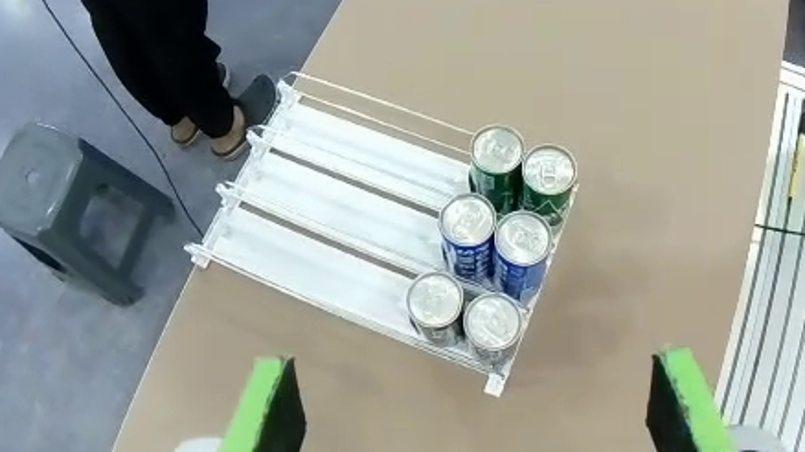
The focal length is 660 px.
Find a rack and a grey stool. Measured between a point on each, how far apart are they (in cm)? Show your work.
Rack: at (346, 182), depth: about 75.6 cm
Grey stool: at (52, 186), depth: about 128.8 cm
Difference across the image: about 81.0 cm
Depth difference = 128.8 - 75.6 = 53.2 cm
Distance = sqrt(difference across the image^2 + depth difference^2) = sqrt(81.0^2 + 53.2^2) = 96.9 cm
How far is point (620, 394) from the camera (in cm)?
65.7
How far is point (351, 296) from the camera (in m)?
0.699
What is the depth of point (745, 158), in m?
0.771
